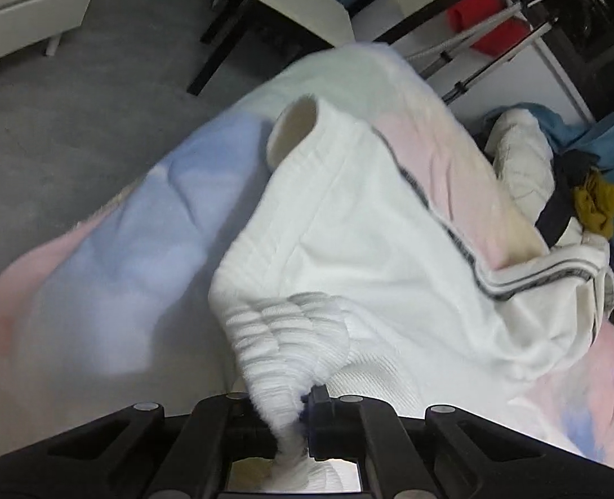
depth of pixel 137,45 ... 1.287 m.
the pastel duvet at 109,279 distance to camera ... 0.224 m.
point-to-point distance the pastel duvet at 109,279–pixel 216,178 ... 0.122 m.
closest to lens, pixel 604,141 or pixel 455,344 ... Pixel 455,344.
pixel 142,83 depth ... 1.237 m.
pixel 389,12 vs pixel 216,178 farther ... Pixel 389,12.
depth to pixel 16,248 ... 0.795 m.
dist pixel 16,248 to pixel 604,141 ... 1.985 m.
